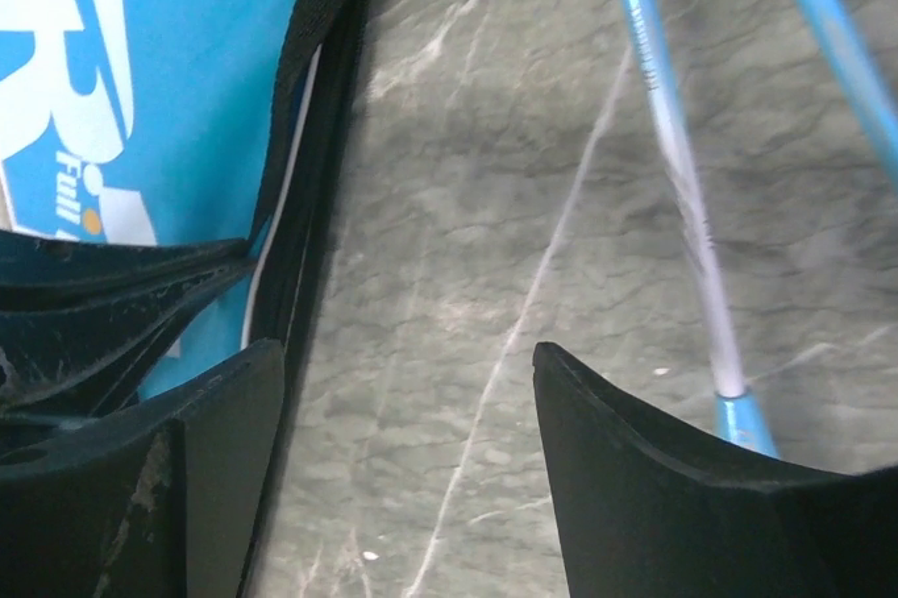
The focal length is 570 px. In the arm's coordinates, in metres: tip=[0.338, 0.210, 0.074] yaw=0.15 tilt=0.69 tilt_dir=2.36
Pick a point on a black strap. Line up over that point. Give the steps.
Black strap: pixel (311, 8)
Going straight down, the gripper lands at: (491, 280)
Offset right in the picture ≈ -0.057 m
Offset up in the picture ≈ 0.089 m
Picture right, in the arm's axes = (cos(yaw), sin(yaw)) = (cos(0.15), sin(0.15)) = (0.989, 0.149)
Picture up, in the arm's axes = (-sin(yaw), cos(yaw)) = (-0.149, 0.989)
Move = offset right × picture right + offset up × picture up = -0.057 × (0.989, 0.149) + 0.089 × (-0.149, 0.989) = (-0.070, 0.080) m
Goal = tip + move = (0.338, 0.210) + (-0.070, 0.080) = (0.268, 0.290) m
Length of the move = √((-0.070)² + 0.080²) = 0.106 m
Lined up before the move (within 0.02 m)? 0.106 ≥ 0.02, so no
